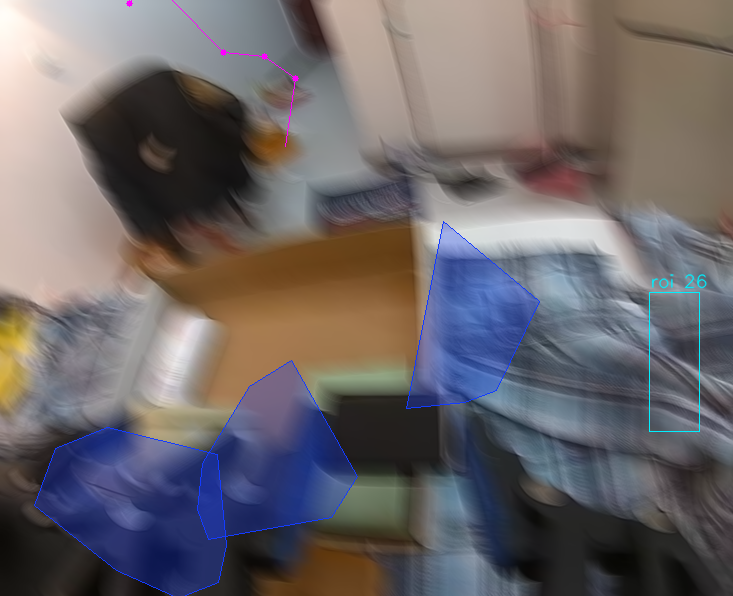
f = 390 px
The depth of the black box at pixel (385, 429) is 11.3 cm.
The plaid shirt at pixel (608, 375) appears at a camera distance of 16.3 cm.
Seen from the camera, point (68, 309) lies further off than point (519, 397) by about 17.9 cm.
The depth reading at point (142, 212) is 132.1 cm.
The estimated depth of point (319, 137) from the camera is 213.0 cm.
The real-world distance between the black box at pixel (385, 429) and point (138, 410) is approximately 13.2 cm.
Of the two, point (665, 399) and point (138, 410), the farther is point (138, 410).
